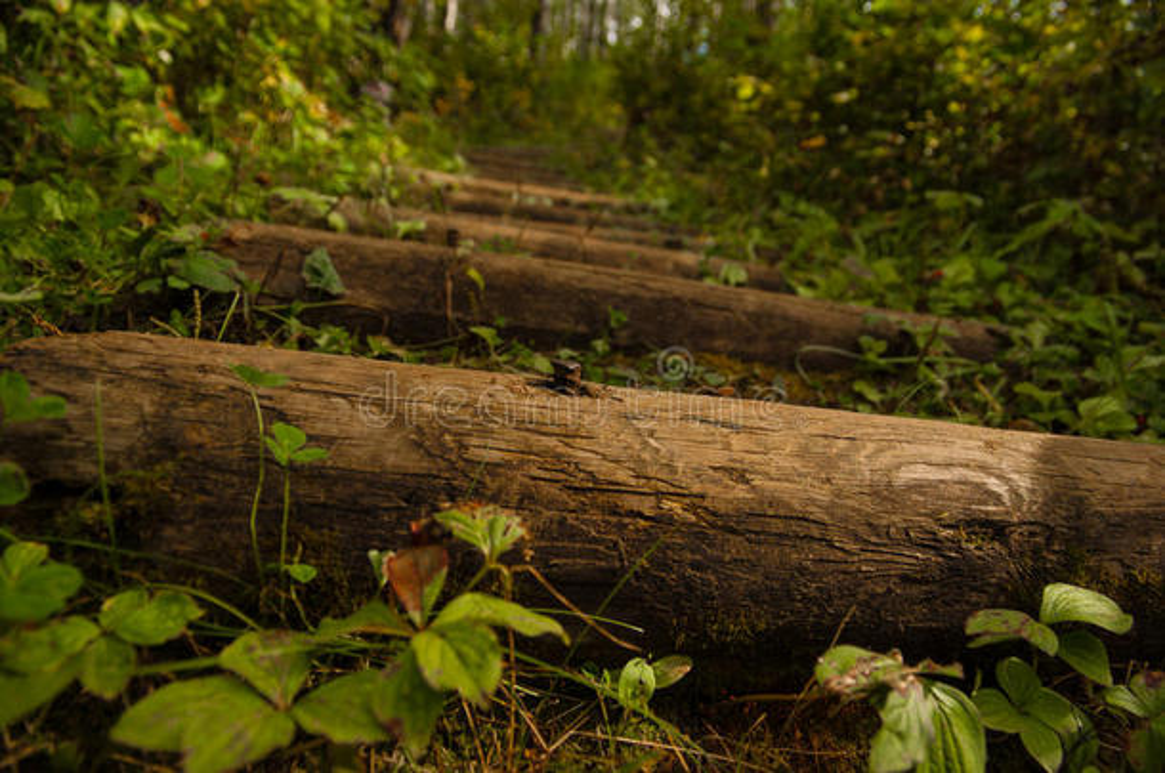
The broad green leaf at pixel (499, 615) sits 35.5 cm from the camera.
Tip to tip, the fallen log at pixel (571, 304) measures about 97.3 cm.
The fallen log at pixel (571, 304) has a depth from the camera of 80.1 cm.
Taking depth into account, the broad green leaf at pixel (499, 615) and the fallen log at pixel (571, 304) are 50.3 cm apart.
